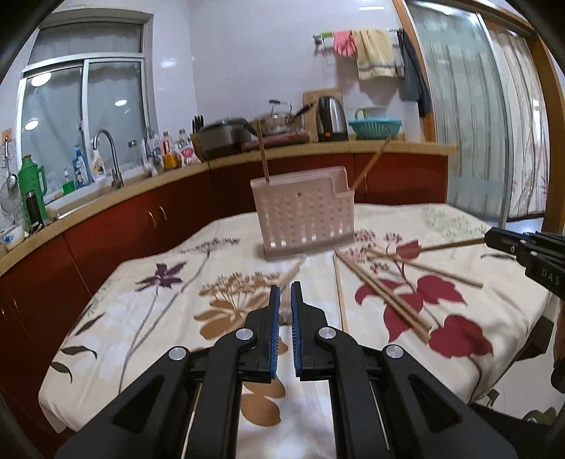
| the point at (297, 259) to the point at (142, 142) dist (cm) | 141 |
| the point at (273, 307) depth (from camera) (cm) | 10 |
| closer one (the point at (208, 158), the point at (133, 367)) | point at (133, 367) |
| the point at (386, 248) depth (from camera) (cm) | 39 |
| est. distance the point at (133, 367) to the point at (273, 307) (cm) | 25 |
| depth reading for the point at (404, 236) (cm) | 42 |
